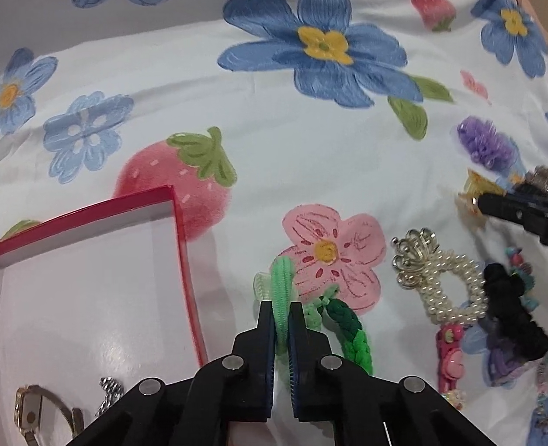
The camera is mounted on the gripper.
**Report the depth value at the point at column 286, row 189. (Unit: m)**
roughly 0.19m

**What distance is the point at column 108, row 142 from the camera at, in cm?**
roughly 22cm

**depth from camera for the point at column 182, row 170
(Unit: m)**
roughly 0.20m

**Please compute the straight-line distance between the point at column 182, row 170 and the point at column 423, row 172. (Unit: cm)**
roughly 21cm

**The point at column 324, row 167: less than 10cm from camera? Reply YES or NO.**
NO

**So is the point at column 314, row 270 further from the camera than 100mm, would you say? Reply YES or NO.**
YES

